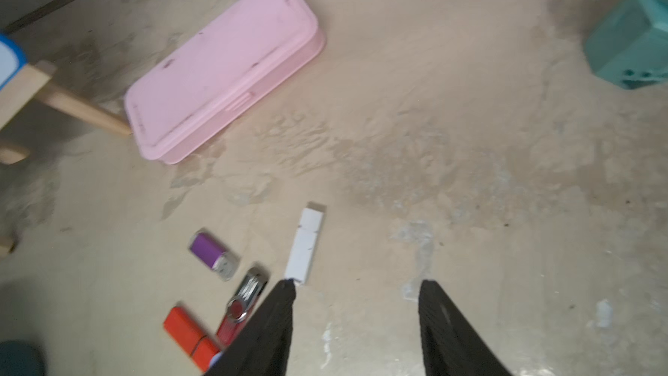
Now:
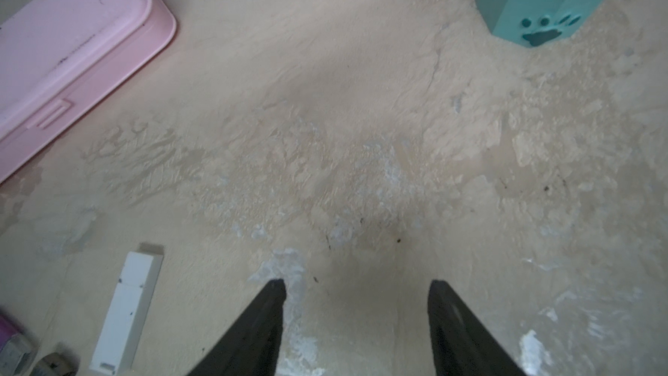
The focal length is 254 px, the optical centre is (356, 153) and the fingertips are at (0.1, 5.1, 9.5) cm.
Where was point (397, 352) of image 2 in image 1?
[501, 301]
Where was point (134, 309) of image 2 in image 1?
[311, 246]
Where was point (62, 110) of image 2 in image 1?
[247, 99]
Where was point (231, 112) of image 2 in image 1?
[372, 114]
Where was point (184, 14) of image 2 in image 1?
[328, 29]
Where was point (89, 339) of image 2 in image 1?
[275, 262]
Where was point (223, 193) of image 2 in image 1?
[368, 174]
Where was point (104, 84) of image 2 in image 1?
[273, 82]
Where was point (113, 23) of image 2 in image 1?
[291, 38]
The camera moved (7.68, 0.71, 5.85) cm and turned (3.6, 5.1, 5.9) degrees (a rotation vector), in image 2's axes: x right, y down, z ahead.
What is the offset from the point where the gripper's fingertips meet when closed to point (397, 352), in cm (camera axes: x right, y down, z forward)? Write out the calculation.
Match in image 1: (501, 301)
Lens distortion: small
Without the rotation = (501, 301) rotated by (-3.6, -5.1, -5.9) degrees = (492, 301)
Parallax in x = 492 - 397 = 95 px
Pixels from centre = 492 - 356 = 136 px
Depth = (focal length * move right - pixels from centre * move ahead) / parallax = (254 * 7.68 - 136 * 5.85) / 95 = (1950.72 - 795.6) / 95 = 1155.12 / 95 = 12.2 cm
Right of the camera ≈ 2.0 cm
Down from the camera ≈ 9.0 cm
From the fingertips = (right, down, depth) - fingertips = (2.0, 9.0, 12.2) - (0.1, 5.1, 9.5) = (1.9, 3.9, 2.7) cm
Between the fingers? no
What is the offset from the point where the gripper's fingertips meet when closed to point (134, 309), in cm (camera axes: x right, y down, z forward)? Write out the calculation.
Match in image 1: (311, 246)
Lens distortion: small
Without the rotation = (311, 246) rotated by (-3.6, -5.1, -5.9) degrees = (297, 272)
Parallax in x = 297 - 134 = 163 px
Pixels from centre = 297 - 356 = -59 px
Depth = (focal length * move right - pixels from centre * move ahead) / parallax = (254 * 7.68 - (-59) * 5.85) / 163 = (1950.72 - (-345.15)) / 163 = 2295.87 / 163 = 14.1 cm
Right of the camera ≈ -12.4 cm
Down from the camera ≈ 8.1 cm
From the fingertips = (right, down, depth) - fingertips = (-12.4, 8.1, 14.1) - (0.1, 5.1, 9.5) = (-12.5, 3.0, 4.6) cm
Between the fingers? no
